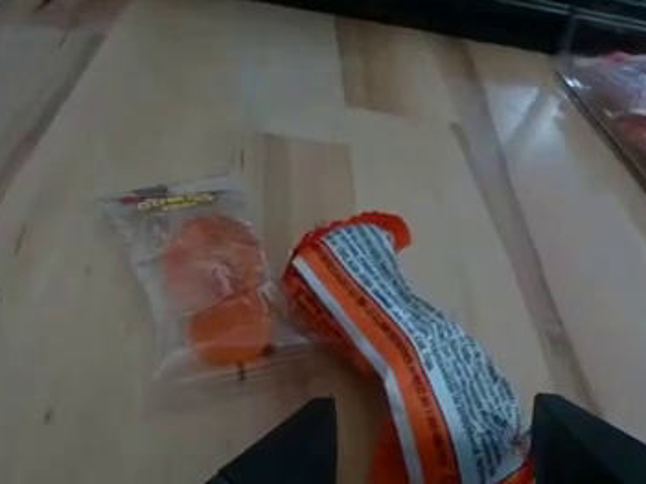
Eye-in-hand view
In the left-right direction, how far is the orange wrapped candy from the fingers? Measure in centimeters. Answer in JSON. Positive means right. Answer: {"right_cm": -0.3}
